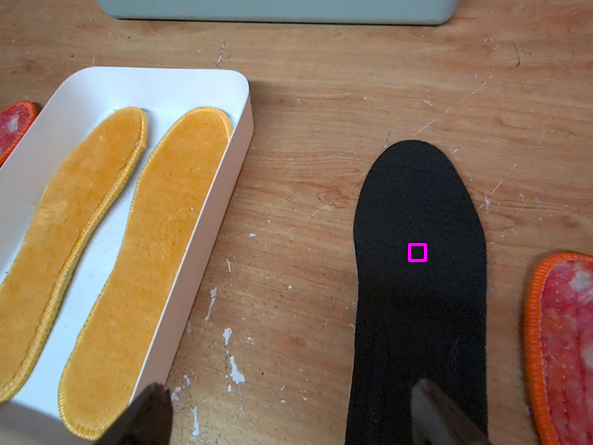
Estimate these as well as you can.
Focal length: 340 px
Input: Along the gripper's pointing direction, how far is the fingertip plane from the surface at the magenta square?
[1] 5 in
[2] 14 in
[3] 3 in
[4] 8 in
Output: [1] 5 in
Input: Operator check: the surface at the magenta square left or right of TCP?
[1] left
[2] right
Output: [2] right
